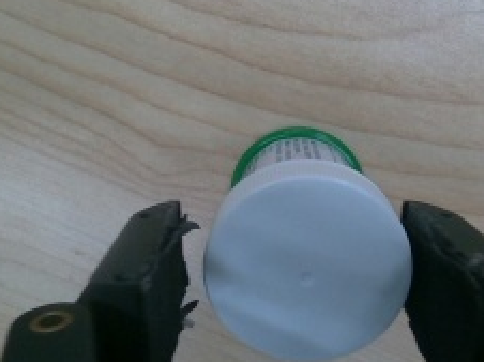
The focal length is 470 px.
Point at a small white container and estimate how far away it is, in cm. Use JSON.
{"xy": [309, 253], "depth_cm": 8.3}
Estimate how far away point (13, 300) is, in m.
0.158
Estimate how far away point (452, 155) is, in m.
0.133
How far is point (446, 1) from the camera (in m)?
0.120
